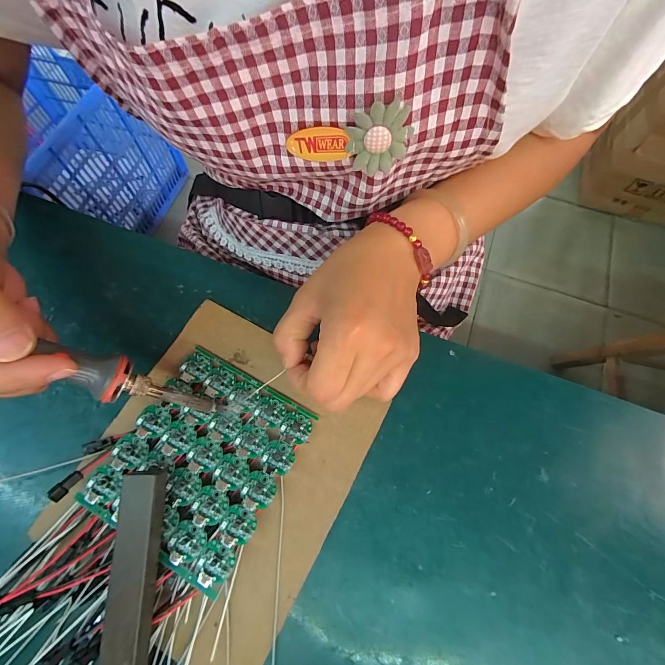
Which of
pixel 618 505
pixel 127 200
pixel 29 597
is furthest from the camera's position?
pixel 127 200

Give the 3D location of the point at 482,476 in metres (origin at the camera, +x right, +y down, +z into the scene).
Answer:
(0.104, 0.100, 0.229)

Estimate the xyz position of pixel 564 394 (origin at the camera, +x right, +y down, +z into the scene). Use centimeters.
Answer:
(17.2, 4.6, 24.5)

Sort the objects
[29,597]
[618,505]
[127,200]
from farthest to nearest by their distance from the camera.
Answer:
[127,200] > [618,505] > [29,597]

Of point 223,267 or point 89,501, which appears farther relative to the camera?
point 223,267

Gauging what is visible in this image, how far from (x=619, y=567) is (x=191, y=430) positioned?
294 mm

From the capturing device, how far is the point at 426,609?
205mm

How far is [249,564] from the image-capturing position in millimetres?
208

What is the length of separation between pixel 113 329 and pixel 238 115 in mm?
191

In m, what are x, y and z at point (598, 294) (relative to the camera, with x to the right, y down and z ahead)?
(0.875, -0.124, 1.090)

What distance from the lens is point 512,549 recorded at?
216mm

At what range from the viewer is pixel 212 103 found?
7.17 inches

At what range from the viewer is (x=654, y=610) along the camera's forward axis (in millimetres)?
205

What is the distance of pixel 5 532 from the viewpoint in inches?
8.58

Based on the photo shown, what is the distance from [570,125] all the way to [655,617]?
324 mm

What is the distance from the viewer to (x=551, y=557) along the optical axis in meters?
0.21

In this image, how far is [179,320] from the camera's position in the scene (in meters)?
0.27

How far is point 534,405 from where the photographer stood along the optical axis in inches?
9.67

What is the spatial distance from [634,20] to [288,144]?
202 millimetres

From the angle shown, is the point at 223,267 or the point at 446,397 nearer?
the point at 446,397

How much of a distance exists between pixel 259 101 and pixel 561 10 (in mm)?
151

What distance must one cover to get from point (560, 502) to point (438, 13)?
0.945 feet

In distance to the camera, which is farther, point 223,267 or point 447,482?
point 223,267
